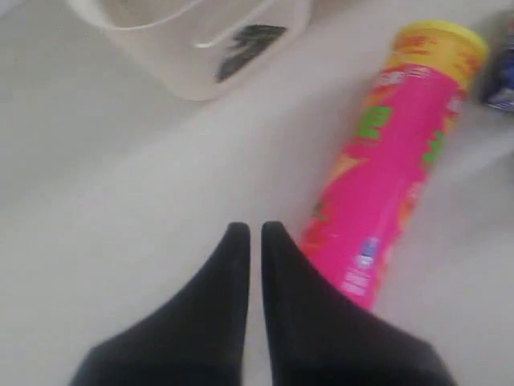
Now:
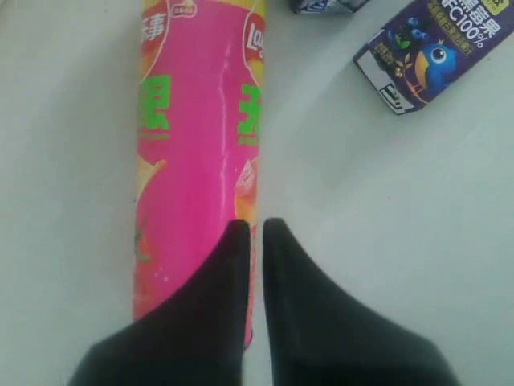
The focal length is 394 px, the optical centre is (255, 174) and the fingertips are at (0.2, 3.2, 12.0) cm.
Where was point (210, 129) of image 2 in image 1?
[404, 149]
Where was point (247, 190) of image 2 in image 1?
[411, 201]
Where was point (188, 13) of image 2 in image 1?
[420, 75]
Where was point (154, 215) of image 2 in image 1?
[341, 193]
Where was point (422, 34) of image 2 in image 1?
out of view
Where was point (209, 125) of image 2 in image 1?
[405, 146]
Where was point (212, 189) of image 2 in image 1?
[389, 189]
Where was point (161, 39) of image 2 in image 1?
[395, 86]
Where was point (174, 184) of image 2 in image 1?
[365, 177]
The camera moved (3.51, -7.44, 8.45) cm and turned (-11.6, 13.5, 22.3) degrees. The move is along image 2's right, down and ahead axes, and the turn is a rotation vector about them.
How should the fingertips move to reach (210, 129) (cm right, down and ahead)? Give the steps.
Same point in image 1: (404, 149)
Lens distortion: small
Corrected for the turn = (404, 149) rotated by (11.6, -13.5, -22.3) degrees = (276, 35)
Disparity in y = 35 - 129 = -94 px
Pixels from centre = 35 - 174 = -139 px
Depth = (focal length × move down - pixels from centre × move ahead) / disparity = (394 × (-7.44) - (-139) × 8.45) / (-94) = (-2931.36 - (-1174.55)) / (-94) = -1756.81 / (-94) = 18.7 cm
Right of the camera = (x - centre x) × depth / focal length = (210 - 255) × 18.7 / 394 = -2.1 cm
Down from the camera = (y - centre y) × depth / focal length = (129 - 174) × 18.7 / 394 = -2.1 cm
Offset = (right, down, depth) - fingertips = (-2.1, -2.1, 18.7) - (0.2, 3.2, 12.0) = (-2.3, -5.3, 6.7) cm
Would closing now pinch that exact spot? no
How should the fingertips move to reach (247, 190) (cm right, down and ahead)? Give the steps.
Same point in image 1: (411, 201)
Lens distortion: small
Corrected for the turn = (411, 201) rotated by (11.6, -13.5, -22.3) degrees = (298, 82)
Disparity in y = 82 - 190 = -108 px
Pixels from centre = 82 - 174 = -92 px
Depth = (focal length × move down - pixels from centre × move ahead) / disparity = (394 × (-7.44) - (-92) × 8.45) / (-108) = (-2931.36 - (-777.4)) / (-108) = -2153.96 / (-108) = 19.9 cm
Right of the camera = (x - centre x) × depth / focal length = (247 - 255) × 19.9 / 394 = -0.4 cm
Down from the camera = (y - centre y) × depth / focal length = (190 - 174) × 19.9 / 394 = 0.8 cm
Offset = (right, down, depth) - fingertips = (-0.4, 0.8, 19.9) - (0.2, 3.2, 12.0) = (-0.6, -2.4, 7.9) cm
Would closing now pinch that exact spot? no
